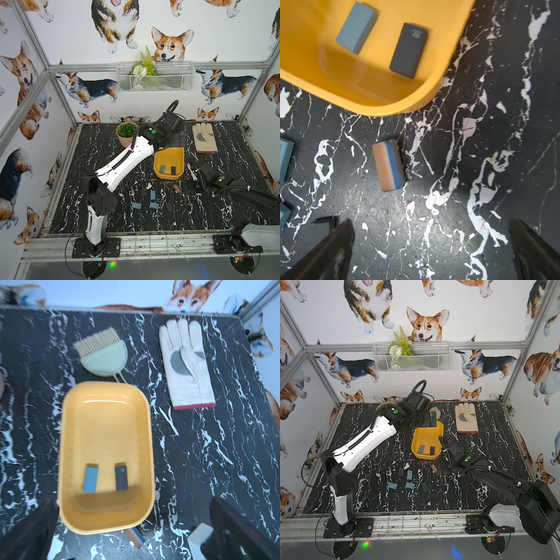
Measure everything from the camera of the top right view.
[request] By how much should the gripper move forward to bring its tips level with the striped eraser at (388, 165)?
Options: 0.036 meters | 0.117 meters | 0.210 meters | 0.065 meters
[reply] 0.065 meters
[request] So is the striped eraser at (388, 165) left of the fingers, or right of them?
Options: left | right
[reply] left
